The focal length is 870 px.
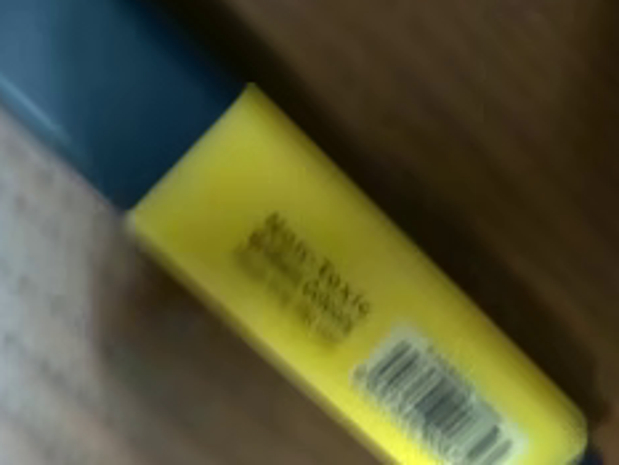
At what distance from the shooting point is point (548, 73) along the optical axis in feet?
0.433

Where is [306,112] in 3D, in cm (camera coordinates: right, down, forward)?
(0.0, -1.7, 12.9)

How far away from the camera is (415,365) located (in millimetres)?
124

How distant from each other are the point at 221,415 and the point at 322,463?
0.063 ft

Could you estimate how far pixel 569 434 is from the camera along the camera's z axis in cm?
13.1

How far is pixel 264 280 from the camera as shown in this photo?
0.386 feet

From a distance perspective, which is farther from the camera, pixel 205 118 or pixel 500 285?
pixel 500 285

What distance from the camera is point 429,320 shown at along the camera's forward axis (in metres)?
0.123

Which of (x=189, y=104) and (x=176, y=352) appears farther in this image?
(x=176, y=352)

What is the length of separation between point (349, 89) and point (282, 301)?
0.033 m

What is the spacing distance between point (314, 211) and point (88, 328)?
0.136 feet

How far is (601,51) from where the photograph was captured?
5.21 inches

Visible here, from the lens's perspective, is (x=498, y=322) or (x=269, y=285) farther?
(x=498, y=322)

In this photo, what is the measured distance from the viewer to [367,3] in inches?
4.97

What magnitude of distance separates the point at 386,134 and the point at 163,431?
0.059 metres

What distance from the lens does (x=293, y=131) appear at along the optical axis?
0.116m

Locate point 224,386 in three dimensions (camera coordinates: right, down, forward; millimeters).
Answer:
(-14, 25, 137)

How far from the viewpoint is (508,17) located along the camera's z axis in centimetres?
12.9

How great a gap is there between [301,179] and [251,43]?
2.3 cm

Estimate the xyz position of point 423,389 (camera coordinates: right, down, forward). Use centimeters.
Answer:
(1.7, 2.3, 12.5)

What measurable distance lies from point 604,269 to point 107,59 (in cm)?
8.4
